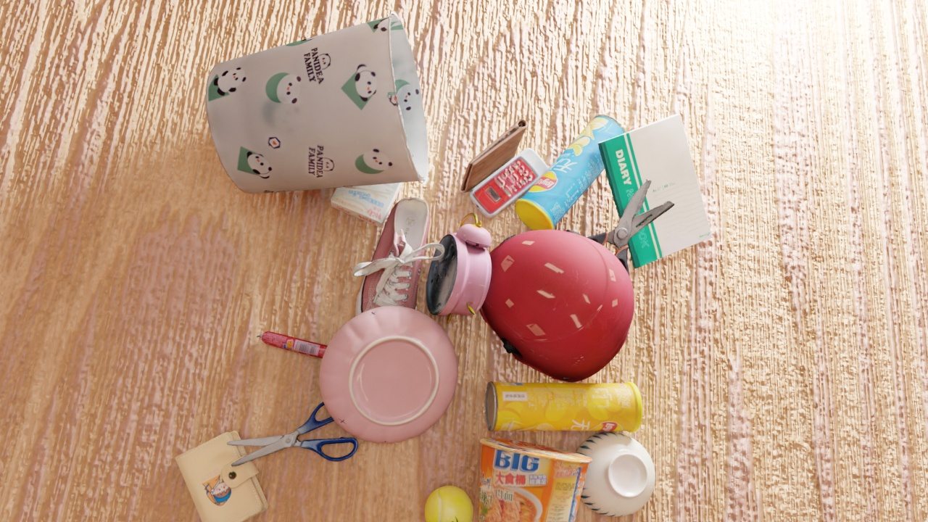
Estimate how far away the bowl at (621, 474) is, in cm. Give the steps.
Edges: (615, 432), (615, 516)
Actual span across the line of sight ≈ 11.8 cm
Span in pixels = 516 - 432 = 84 px
Focal length ≈ 670 px
Distance from the camera = focal length * actual span / span in pixels = 670 * 11.8 / 84 = 94.1 cm
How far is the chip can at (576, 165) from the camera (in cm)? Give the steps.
Edges: (618, 123), (524, 224)
Actual span across the line of sight ≈ 21.7 cm
Span in pixels = sqrt((618 - 524)^2 + (224 - 123)^2) = 138 px
Distance from the camera = focal length * actual span / span in pixels = 670 * 21.7 / 138 = 105.4 cm
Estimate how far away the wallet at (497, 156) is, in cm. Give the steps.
Edges: (462, 183), (526, 129)
Actual span across the line of sight ≈ 12.8 cm
Span in pixels = sqrt((526 - 462)^2 + (183 - 129)^2) = 84 px
Distance from the camera = focal length * actual span / span in pixels = 670 * 12.8 / 84 = 102.1 cm
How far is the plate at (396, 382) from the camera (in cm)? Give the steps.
Edges: (318, 374), (458, 374)
Actual span across the line of sight ≈ 18.9 cm
Span in pixels = 458 - 318 = 140 px
Distance from the camera = focal length * actual span / span in pixels = 670 * 18.9 / 140 = 90.4 cm
